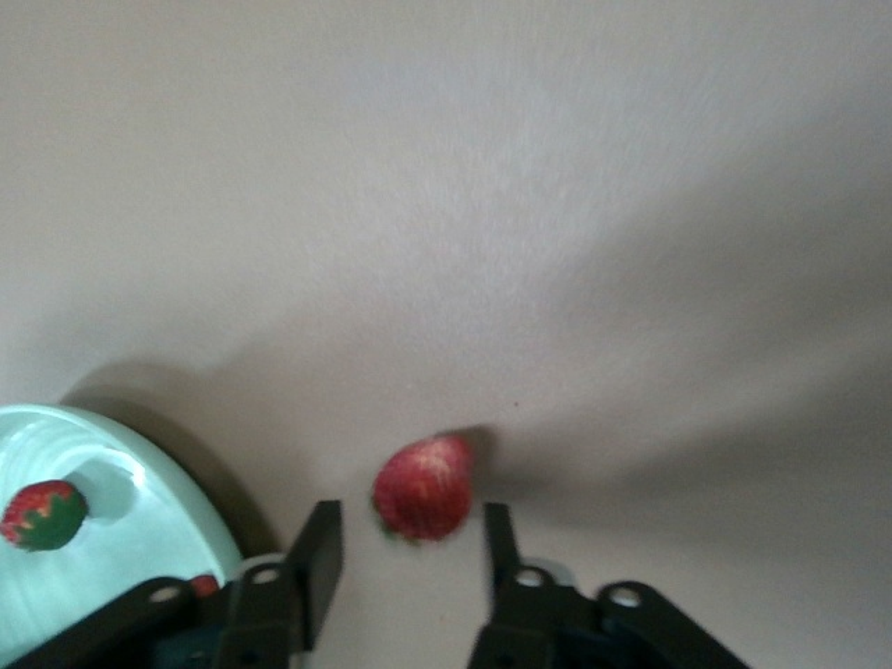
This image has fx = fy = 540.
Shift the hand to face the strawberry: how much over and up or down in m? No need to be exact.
right 0.00 / up 0.03
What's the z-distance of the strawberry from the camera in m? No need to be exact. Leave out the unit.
0.13
